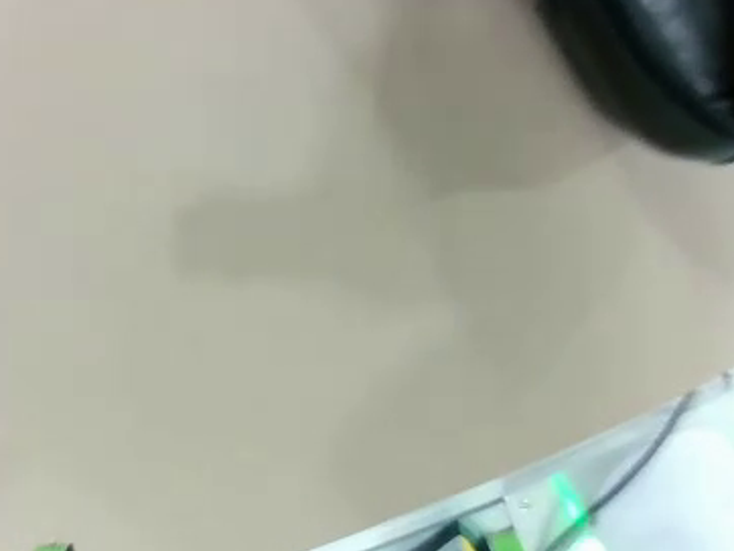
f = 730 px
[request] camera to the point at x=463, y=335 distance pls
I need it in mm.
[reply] 327 mm.
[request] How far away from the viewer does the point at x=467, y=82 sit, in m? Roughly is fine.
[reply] 0.29 m.
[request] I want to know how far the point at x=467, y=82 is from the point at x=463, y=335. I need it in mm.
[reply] 111 mm.
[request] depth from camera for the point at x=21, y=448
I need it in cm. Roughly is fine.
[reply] 32 cm.
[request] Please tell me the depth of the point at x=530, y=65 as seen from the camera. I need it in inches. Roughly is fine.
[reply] 12 in.
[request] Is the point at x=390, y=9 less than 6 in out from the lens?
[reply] No.
